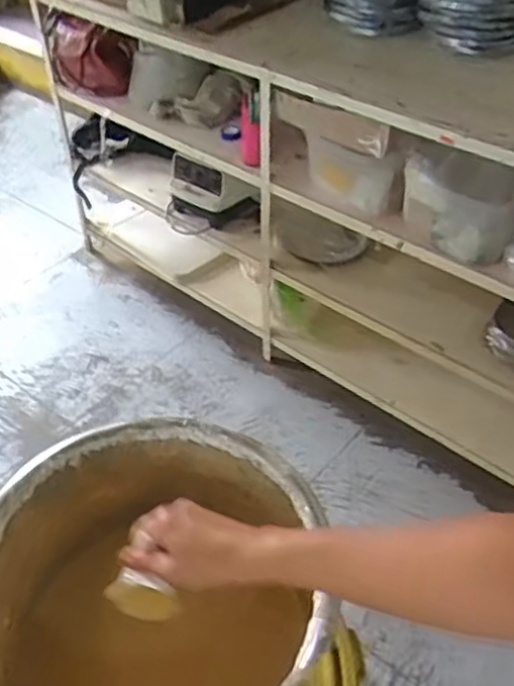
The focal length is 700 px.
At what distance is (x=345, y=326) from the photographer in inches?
73.18

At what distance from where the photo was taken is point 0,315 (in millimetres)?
2192

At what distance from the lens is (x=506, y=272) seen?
131.4 centimetres

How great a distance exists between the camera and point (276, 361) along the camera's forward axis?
6.510 feet

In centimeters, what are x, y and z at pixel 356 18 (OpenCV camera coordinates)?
(21.5, -70.0, 152.1)

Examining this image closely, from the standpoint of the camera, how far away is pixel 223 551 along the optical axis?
55.5cm

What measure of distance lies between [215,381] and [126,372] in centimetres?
26.3

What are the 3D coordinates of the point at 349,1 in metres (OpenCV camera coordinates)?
(0.198, -0.727, 1.502)

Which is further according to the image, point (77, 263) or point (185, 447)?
point (77, 263)

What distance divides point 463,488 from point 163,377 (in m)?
0.863

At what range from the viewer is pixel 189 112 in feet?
5.936

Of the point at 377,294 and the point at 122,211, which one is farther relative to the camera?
the point at 122,211

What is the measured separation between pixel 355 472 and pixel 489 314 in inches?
19.92

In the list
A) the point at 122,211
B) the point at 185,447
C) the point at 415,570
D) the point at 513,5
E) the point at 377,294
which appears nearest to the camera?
the point at 415,570

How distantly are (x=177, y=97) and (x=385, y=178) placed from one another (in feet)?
2.389

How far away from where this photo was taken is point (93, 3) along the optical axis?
175.0 cm

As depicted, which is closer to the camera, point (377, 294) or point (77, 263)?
point (377, 294)

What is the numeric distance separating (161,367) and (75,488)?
1.278 m

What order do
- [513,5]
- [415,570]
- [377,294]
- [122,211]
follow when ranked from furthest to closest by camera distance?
[122,211], [377,294], [513,5], [415,570]

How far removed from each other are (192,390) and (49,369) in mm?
434

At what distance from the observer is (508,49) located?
4.725ft

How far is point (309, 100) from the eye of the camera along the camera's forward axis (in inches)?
55.44

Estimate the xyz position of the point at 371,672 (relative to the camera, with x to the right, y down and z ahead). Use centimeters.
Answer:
(21.9, 63.4, 133.7)
